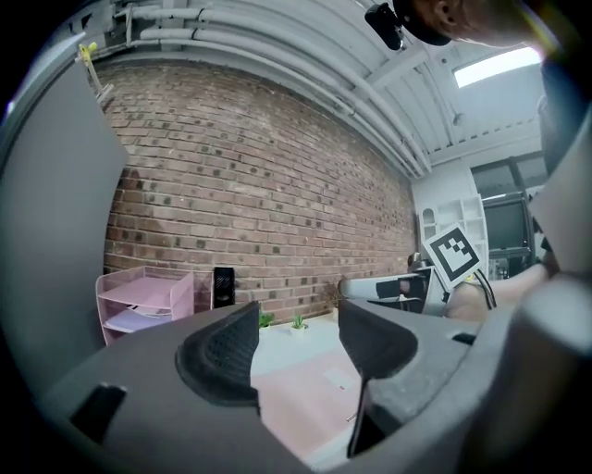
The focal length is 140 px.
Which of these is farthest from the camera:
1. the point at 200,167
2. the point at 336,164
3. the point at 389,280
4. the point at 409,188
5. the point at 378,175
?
the point at 409,188

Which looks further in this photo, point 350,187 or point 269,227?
point 350,187

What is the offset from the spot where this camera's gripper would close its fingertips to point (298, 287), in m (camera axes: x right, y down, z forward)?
(-0.009, 0.254, 0.652)

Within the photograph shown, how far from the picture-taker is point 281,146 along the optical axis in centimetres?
79.8

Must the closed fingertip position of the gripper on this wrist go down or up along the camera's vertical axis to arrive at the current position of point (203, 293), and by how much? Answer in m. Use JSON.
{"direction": "down", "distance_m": 0.211}

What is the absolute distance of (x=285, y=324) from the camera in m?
0.665

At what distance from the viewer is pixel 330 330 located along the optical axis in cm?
61.5

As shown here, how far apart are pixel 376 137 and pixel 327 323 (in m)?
2.064

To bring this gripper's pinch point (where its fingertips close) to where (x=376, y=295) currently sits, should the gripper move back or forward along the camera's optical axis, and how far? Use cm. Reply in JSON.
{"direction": "forward", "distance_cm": 4.6}

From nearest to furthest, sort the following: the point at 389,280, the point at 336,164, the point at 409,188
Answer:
1. the point at 389,280
2. the point at 336,164
3. the point at 409,188

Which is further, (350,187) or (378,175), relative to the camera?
(378,175)

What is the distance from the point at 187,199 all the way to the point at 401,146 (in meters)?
2.236

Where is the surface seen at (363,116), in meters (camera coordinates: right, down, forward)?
(0.689, -1.239, 1.134)

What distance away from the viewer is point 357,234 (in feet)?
3.539

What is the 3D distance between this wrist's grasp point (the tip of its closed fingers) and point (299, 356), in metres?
0.496

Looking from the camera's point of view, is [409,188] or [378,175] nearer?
[378,175]

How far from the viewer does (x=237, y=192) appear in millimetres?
642

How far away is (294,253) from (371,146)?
5.418 ft

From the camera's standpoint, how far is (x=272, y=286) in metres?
0.686

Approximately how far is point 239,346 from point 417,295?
0.620 feet

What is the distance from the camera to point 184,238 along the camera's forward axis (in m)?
0.504

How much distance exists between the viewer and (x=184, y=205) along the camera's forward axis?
513 millimetres

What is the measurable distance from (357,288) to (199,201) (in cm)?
68.6

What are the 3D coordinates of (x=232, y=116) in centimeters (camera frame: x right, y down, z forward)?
(-39.5, -70.5, 64.5)

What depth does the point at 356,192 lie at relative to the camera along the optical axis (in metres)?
1.139

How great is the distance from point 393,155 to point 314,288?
2.210m

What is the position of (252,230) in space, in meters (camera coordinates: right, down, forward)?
(-0.224, -0.017, 0.668)
